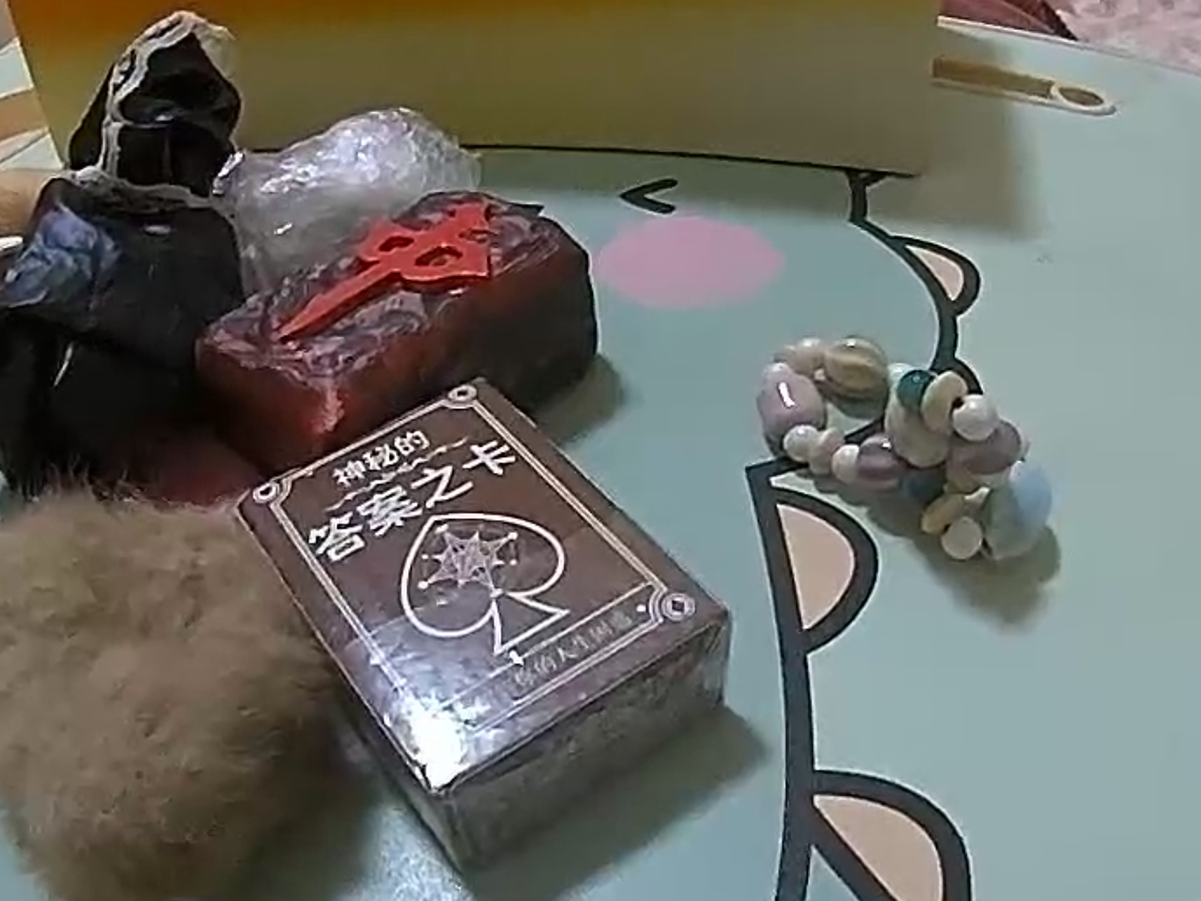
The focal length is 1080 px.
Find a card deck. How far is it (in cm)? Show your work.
Location: (493, 603)
Opposite edges: (348, 694), (620, 509)
Size in pixels = sqrt((620 - 348)^2 + (694 - 509)^2) = 329 px
True size ≈ 3.9 cm
Depth = focal length * true size / size in pixels = 1080 * 3.9 / 329 = 12.8 cm
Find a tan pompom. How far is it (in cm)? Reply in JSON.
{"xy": [117, 699], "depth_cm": 10.1}
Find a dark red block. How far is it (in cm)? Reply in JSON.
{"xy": [405, 323], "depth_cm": 14.7}
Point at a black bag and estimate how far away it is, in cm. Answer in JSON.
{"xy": [100, 297], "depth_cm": 14.1}
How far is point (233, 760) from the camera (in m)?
0.105
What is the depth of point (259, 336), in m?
0.145
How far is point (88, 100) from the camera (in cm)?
23.1
